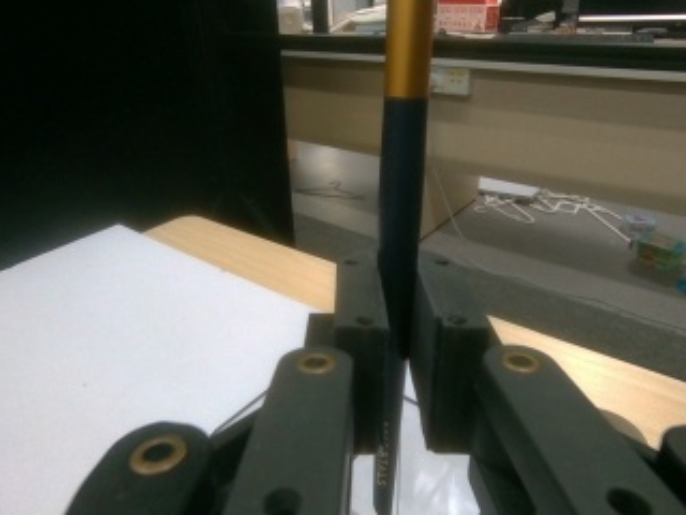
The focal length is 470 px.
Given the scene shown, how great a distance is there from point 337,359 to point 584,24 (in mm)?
1820

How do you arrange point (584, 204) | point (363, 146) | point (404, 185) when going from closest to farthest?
point (404, 185), point (363, 146), point (584, 204)

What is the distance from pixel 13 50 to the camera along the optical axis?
2.485 ft

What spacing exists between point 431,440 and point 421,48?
6.8 cm

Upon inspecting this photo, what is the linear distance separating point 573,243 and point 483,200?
497 mm

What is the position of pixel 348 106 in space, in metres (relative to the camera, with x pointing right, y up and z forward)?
(0.020, 0.552, 1.701)

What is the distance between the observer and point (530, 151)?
1394 millimetres

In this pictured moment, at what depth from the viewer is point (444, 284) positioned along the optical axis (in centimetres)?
8.9

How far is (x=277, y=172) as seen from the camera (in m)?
1.344

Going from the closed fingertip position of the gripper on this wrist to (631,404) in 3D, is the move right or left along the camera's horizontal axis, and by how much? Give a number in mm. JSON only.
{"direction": "right", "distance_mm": 185}

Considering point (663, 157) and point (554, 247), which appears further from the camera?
point (554, 247)

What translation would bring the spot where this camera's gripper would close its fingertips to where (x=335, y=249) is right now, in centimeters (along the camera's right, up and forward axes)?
(-3.9, 3.8, 170.4)

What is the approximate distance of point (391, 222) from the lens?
3.59 inches

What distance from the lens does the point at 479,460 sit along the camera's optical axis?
0.074 metres

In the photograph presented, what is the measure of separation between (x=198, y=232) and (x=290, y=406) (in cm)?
54.0

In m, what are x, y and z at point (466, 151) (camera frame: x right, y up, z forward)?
(0.405, 0.348, 1.521)

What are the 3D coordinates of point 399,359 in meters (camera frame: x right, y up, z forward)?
(0.012, -0.022, 0.100)

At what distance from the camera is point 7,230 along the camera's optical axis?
2.676ft

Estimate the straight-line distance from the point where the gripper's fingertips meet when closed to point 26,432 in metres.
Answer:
0.294

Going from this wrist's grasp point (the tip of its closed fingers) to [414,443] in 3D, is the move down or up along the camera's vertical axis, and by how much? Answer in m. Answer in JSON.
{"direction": "down", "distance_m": 0.100}

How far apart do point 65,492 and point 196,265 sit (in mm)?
245

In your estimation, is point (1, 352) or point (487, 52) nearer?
point (1, 352)

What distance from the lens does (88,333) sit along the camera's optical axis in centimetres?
37.8

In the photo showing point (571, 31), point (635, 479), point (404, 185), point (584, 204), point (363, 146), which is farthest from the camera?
point (584, 204)

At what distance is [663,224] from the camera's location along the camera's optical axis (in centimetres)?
180.2

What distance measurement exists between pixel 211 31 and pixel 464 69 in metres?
0.738
